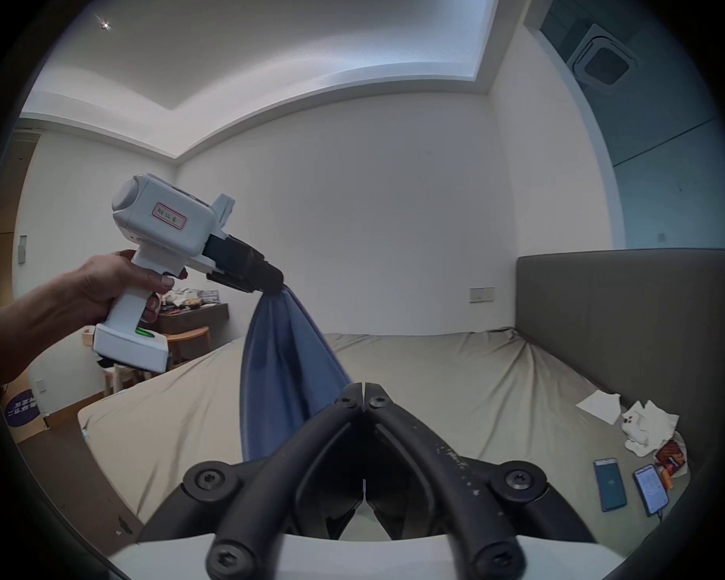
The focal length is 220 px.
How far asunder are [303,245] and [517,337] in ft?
5.135

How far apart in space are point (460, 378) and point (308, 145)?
1.818 m

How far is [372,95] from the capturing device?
1331 mm

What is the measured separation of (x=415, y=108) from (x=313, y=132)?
81.8cm

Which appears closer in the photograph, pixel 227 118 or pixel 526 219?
pixel 526 219

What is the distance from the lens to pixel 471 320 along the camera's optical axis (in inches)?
54.32

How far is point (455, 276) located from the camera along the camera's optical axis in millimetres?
1375

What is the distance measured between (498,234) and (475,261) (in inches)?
9.81

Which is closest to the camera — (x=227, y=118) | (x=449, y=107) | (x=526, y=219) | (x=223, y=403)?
(x=223, y=403)

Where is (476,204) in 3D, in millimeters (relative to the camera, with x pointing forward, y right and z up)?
(1297, 763, 573)

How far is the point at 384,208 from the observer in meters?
1.419

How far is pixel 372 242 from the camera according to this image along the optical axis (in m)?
1.456

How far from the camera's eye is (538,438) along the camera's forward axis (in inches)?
15.02

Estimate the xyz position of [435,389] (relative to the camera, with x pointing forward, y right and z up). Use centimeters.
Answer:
(76.3, 27.6, -37.5)

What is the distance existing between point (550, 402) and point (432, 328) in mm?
949

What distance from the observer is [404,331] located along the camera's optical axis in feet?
4.826

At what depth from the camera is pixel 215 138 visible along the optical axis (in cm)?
154.3

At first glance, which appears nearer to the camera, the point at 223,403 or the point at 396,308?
the point at 223,403

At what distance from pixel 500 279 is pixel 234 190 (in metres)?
2.220

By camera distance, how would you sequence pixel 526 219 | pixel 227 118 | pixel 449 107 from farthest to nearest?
pixel 227 118 → pixel 449 107 → pixel 526 219

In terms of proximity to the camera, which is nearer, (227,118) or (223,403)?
(223,403)

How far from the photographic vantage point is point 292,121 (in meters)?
1.476

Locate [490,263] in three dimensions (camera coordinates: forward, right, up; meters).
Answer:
(1.319, 0.850, 0.178)
